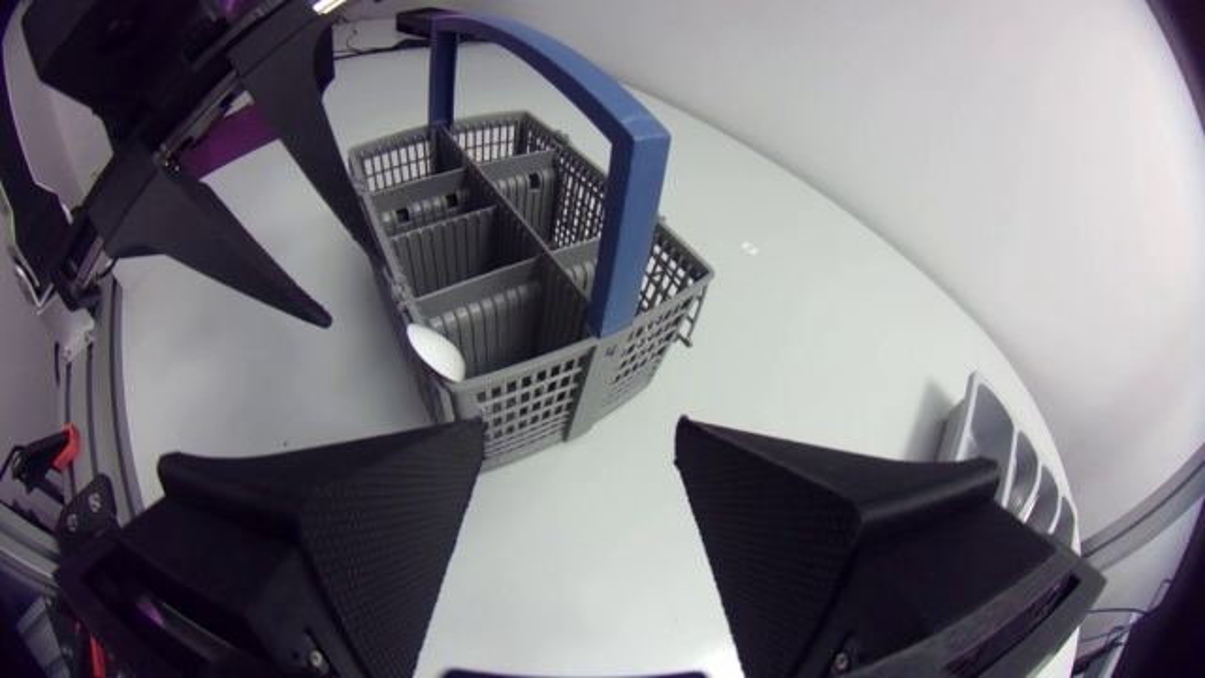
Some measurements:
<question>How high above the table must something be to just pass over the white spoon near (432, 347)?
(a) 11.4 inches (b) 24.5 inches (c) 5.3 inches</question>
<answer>c</answer>
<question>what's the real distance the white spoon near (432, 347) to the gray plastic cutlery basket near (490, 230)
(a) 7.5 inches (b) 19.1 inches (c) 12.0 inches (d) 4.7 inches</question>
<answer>d</answer>
